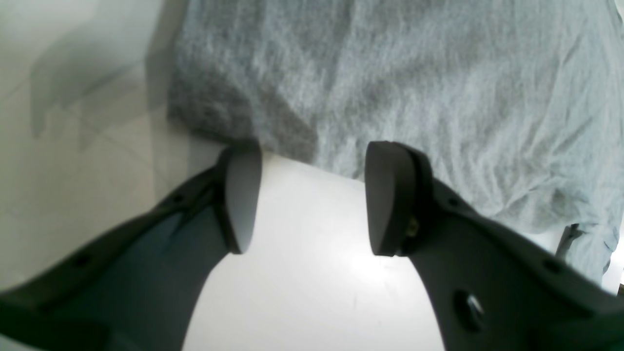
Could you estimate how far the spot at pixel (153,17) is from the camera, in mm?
around 96 millimetres
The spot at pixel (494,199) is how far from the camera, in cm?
around 18.6 centimetres
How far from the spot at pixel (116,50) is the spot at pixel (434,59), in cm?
around 15.7 centimetres
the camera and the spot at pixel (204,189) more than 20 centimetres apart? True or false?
false
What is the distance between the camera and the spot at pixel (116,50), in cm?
around 9.2 centimetres
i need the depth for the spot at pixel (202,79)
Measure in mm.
around 104 millimetres
